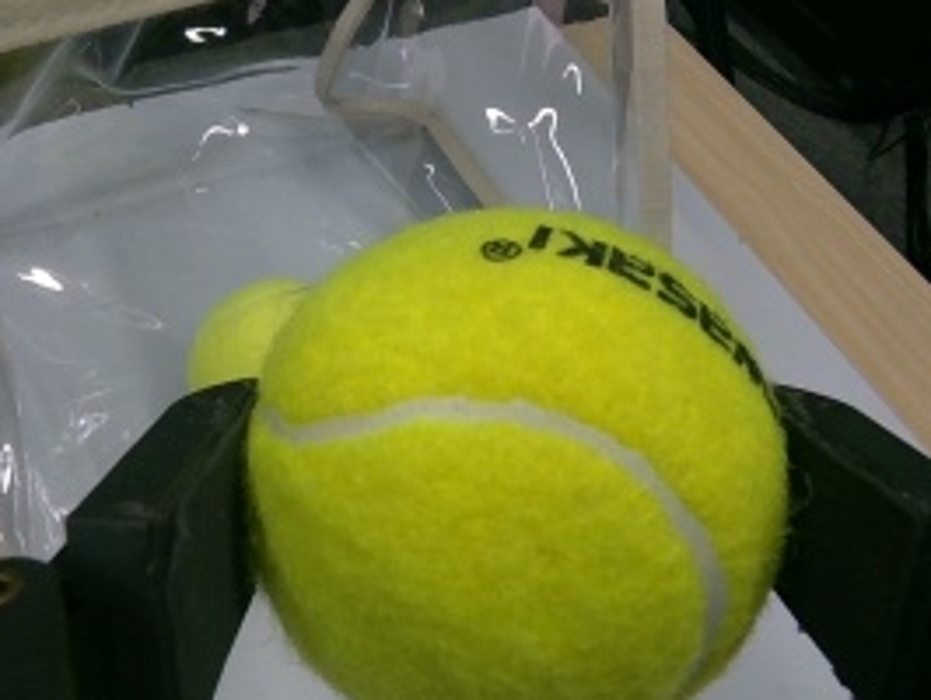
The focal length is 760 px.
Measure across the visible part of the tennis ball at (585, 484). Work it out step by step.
True size ≈ 5.7 cm
Edge pixels: (253, 484), (785, 484)
Size in the image = 785 - 253 = 532 px
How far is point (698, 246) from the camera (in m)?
0.372
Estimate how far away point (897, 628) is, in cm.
7.1
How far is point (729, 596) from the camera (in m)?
0.077
